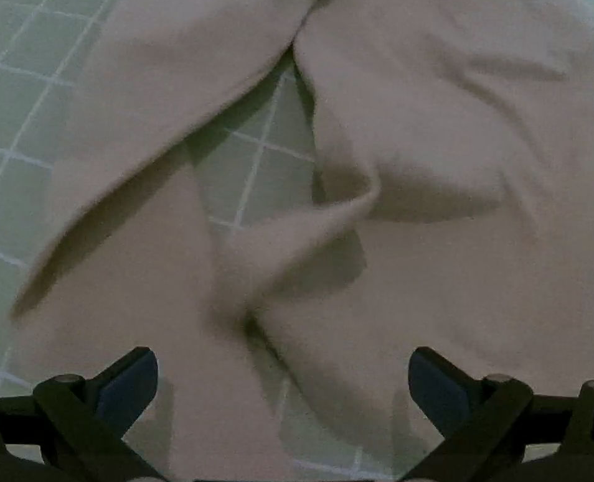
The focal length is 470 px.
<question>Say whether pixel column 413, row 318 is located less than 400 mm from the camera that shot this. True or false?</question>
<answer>true</answer>
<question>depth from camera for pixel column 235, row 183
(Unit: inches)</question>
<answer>7.6</answer>
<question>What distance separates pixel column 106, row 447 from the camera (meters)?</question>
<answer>0.068</answer>
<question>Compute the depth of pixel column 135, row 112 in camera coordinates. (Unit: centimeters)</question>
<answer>19.2</answer>
